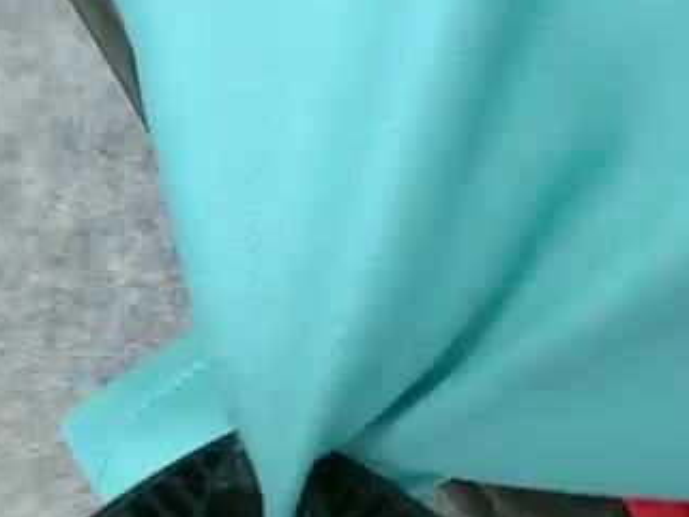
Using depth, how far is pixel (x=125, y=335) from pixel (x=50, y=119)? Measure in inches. 2.0 in.
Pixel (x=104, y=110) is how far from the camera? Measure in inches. 8.2 in.
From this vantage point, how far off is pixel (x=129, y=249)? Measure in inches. 8.4 in.
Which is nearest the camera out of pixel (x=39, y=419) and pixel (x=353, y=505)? Pixel (x=353, y=505).
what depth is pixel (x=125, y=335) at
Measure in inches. 8.5 in.
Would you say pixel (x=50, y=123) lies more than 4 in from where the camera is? Yes.
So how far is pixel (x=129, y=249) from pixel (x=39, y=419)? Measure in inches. 1.7 in.
